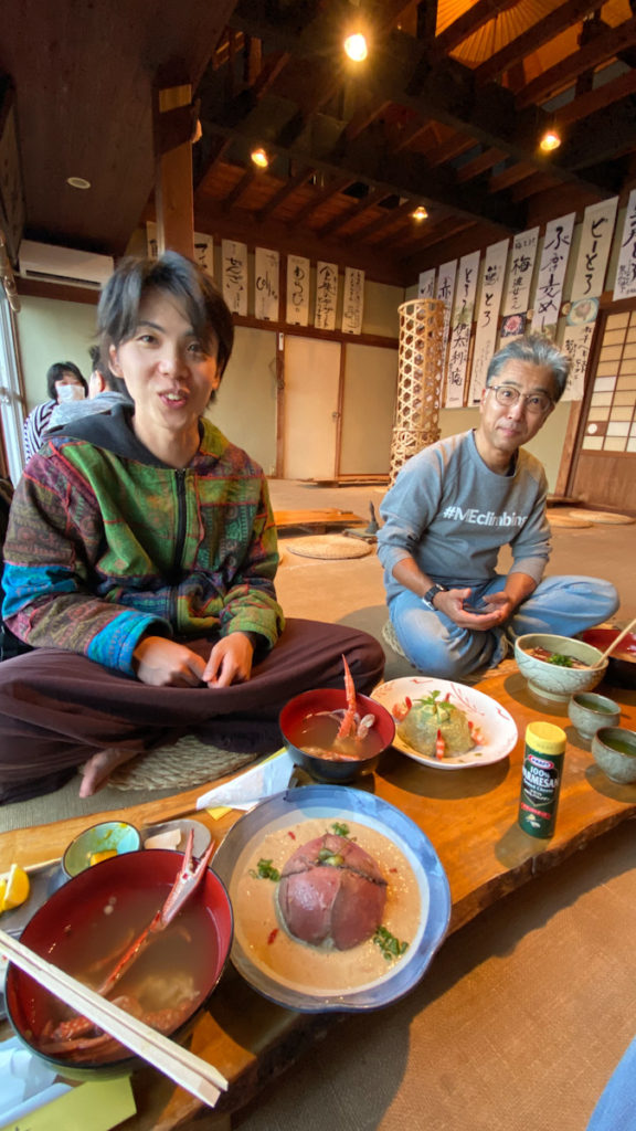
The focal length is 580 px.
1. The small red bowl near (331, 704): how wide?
Approximately 14.4 centimeters
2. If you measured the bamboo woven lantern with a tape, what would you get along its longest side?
Approximately 104.6 centimeters
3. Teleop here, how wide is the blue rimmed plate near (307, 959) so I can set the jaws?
Approximately 22.4 centimeters
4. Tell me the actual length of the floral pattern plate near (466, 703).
Approximately 21.1 centimeters
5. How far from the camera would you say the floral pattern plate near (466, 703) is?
Approximately 84.5 centimeters
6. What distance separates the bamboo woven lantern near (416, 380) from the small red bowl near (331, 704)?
Approximately 275.6 centimeters
